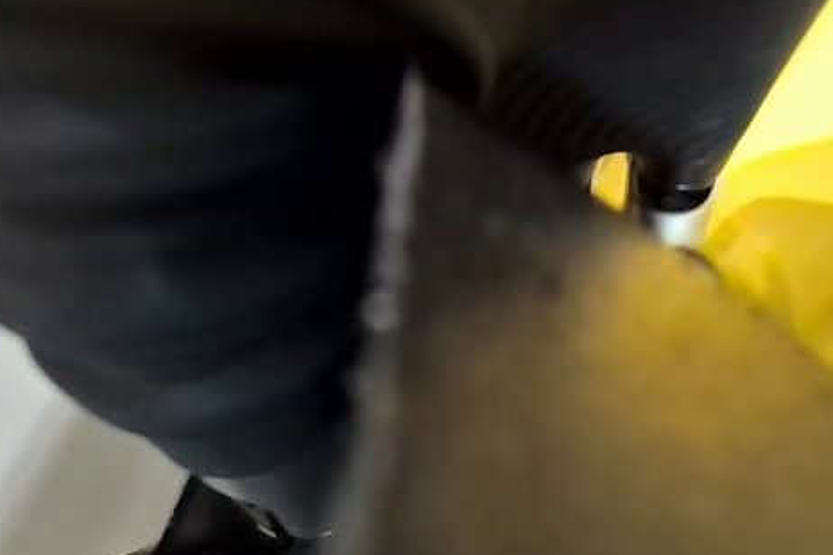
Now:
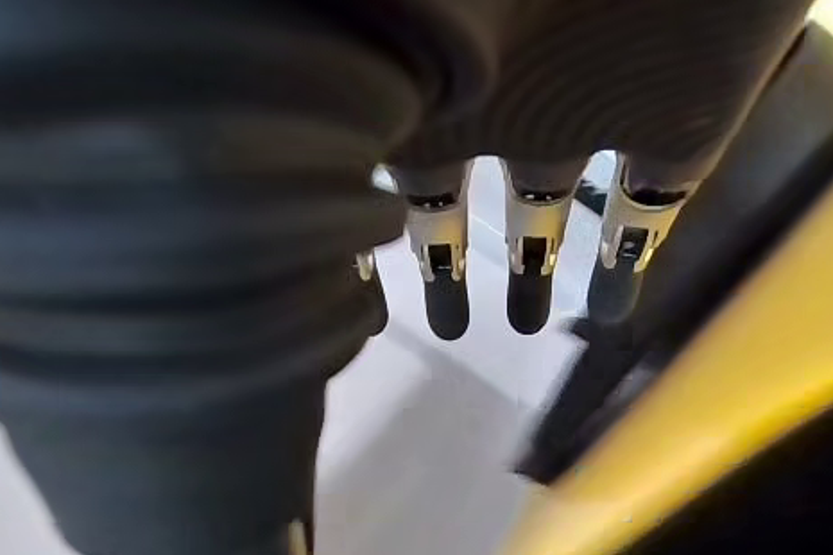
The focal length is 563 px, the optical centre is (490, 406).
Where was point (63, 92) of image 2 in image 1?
on the gripper
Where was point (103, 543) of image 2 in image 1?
on the gripper
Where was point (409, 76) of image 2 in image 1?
on the gripper
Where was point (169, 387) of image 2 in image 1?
on the gripper
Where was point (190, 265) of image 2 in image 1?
on the gripper
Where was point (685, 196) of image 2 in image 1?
on the gripper
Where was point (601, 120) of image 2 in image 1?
on the gripper
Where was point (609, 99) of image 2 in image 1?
on the gripper
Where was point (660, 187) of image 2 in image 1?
on the gripper
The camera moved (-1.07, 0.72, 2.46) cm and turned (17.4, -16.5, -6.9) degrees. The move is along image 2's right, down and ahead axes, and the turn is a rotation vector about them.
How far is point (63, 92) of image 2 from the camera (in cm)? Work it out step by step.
Same point in image 1: it moves with the camera, so can't triangulate
Depth by eye ≈ 4.0 cm
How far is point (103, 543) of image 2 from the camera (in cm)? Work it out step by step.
Same point in image 1: it moves with the camera, so can't triangulate
Depth by eye ≈ 6.7 cm
